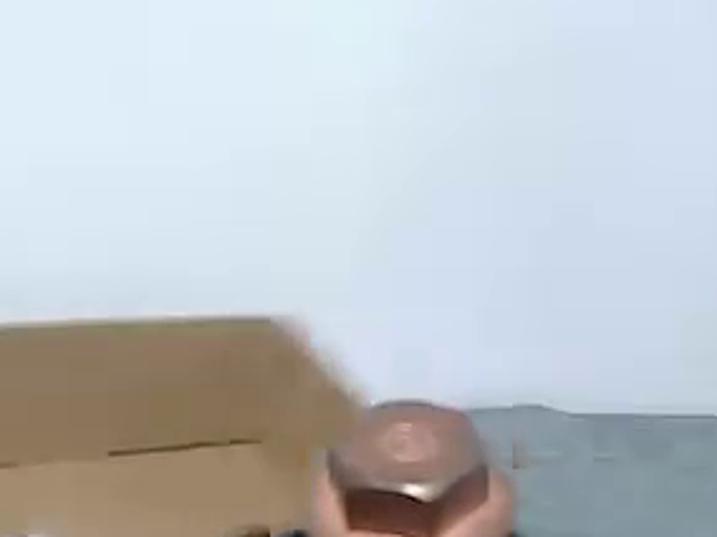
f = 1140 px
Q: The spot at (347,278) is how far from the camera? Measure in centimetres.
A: 57.7 cm.
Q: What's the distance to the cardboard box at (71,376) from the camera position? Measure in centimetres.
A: 48.2 cm.
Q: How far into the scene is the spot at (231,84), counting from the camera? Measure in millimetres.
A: 519 mm.
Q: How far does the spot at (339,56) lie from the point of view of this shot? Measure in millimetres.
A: 529 mm.
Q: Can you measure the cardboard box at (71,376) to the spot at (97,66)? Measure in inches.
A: 5.1 in.
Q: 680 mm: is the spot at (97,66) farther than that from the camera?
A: No.
